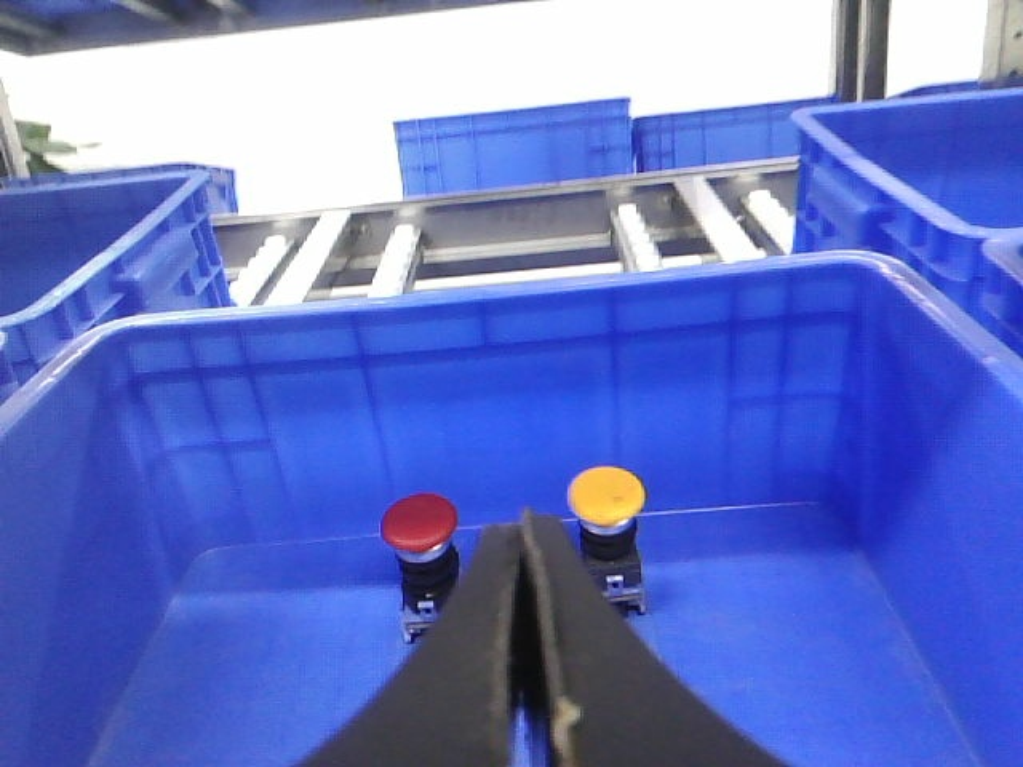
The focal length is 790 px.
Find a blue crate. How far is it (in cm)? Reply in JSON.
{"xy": [563, 143], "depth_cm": 145.7}
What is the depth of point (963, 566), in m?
0.344
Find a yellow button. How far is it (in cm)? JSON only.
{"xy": [605, 494], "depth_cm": 39.5}
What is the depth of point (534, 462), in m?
0.473
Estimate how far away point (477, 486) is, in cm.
48.2
